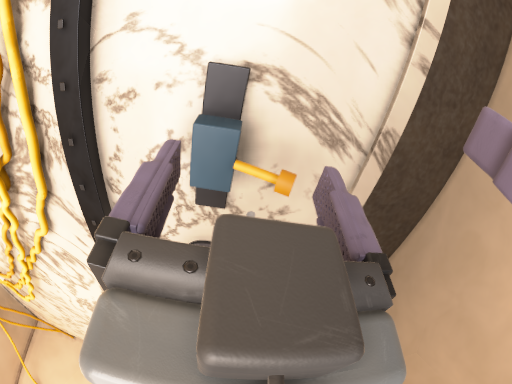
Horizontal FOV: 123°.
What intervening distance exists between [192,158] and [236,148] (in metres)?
0.055

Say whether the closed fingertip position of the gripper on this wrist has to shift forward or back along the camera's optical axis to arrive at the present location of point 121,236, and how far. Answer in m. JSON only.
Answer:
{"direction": "back", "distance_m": 0.090}

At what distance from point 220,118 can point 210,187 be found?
0.294ft

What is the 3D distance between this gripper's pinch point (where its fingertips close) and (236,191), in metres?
0.211

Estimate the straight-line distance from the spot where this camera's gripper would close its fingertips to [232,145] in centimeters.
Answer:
11.9

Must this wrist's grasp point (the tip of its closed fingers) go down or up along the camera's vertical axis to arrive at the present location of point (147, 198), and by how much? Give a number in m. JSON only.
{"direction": "down", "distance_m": 0.018}

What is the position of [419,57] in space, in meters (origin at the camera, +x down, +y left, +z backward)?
(-0.169, -0.206, -0.216)

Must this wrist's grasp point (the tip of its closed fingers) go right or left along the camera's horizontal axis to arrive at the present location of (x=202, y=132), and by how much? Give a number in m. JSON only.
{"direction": "left", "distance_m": 0.057}

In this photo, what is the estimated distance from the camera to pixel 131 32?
215mm

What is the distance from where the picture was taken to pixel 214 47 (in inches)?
9.28

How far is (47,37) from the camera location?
19.3 cm

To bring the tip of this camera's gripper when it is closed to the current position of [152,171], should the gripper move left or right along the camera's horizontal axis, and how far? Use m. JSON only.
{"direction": "left", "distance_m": 0.049}

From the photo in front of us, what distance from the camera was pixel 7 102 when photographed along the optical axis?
0.783ft

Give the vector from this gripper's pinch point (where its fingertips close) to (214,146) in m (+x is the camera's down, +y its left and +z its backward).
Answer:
(-0.038, 0.045, -0.111)

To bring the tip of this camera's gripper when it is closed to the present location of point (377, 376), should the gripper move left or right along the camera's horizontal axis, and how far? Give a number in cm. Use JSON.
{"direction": "right", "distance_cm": 3.7}

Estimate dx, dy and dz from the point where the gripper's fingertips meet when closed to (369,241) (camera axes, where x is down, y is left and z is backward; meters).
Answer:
(0.038, -0.057, 0.054)

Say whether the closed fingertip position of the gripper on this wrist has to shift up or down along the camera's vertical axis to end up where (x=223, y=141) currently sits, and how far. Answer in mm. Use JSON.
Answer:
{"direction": "up", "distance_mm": 43}

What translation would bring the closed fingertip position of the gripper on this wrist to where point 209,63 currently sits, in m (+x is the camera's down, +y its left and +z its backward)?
(-0.132, 0.050, -0.083)

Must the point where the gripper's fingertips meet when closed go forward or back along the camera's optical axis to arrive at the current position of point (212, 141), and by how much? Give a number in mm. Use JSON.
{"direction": "forward", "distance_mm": 107}

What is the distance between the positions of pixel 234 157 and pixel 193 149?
0.050m
